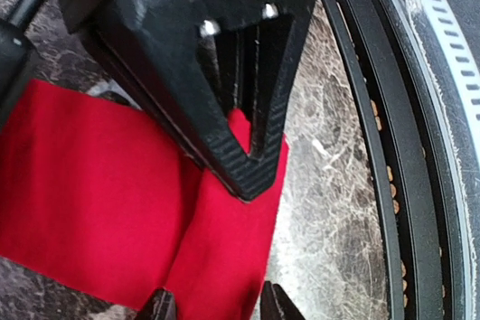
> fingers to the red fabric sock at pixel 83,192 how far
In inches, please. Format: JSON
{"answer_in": 2.6}
